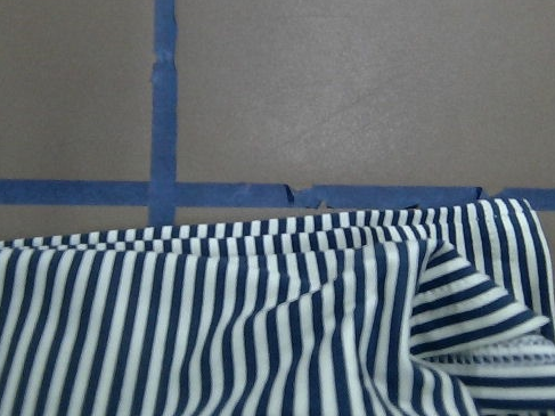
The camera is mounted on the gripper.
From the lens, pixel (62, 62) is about 8 in away.
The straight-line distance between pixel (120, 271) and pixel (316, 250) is 3 in.
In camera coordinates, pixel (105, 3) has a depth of 9 in.
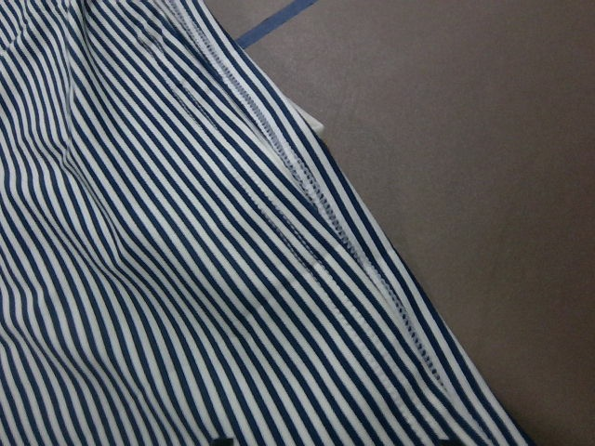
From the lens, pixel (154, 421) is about 7 in away.
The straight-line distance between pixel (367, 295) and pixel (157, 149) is 5 in.
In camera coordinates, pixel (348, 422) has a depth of 7 in.
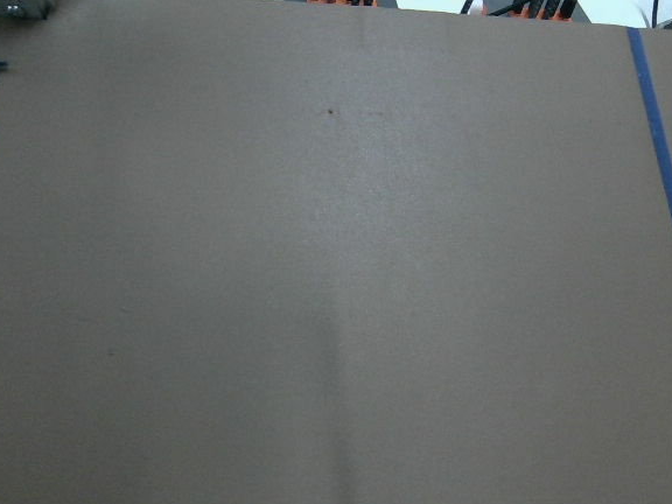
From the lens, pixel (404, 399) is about 11 in away.
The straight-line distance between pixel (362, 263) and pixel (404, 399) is 3 in.
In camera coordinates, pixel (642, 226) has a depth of 13 in.
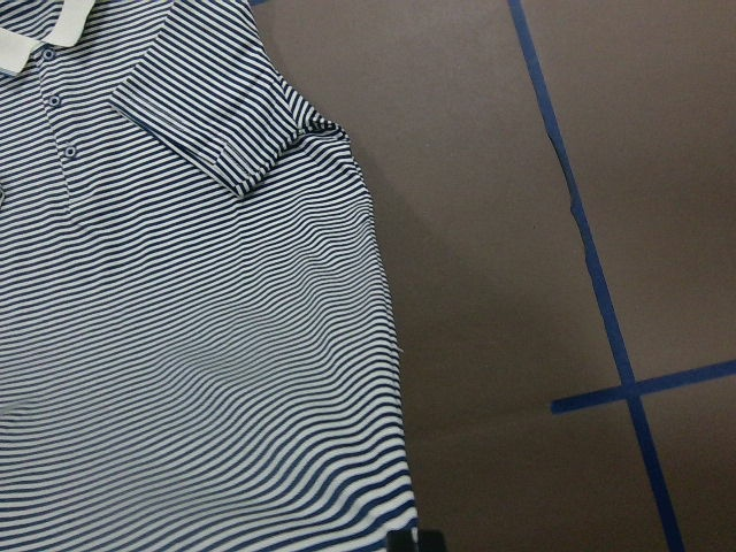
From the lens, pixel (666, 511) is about 14 in away.
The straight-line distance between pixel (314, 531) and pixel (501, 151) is 12 in.
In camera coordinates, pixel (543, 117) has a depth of 16 in.
